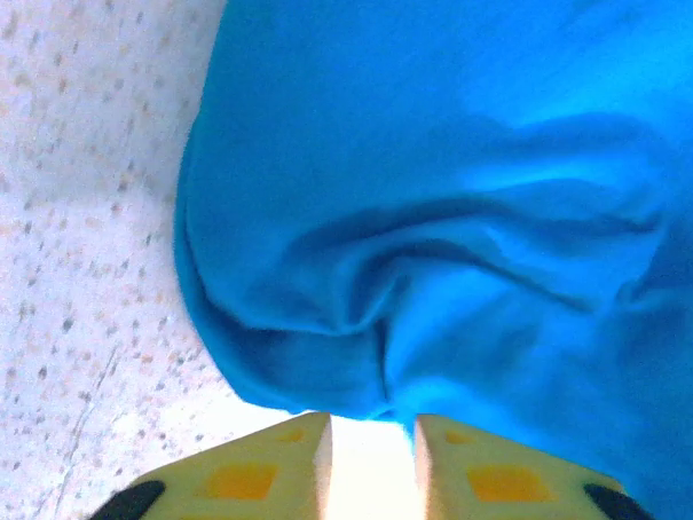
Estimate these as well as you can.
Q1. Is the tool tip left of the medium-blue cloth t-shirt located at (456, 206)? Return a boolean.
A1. true

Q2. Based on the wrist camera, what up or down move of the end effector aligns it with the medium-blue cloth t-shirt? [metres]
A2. up 0.025 metres

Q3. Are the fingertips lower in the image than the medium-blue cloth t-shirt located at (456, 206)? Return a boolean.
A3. true

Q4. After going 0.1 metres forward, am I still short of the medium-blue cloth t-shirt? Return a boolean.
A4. false

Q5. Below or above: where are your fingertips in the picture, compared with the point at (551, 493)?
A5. above

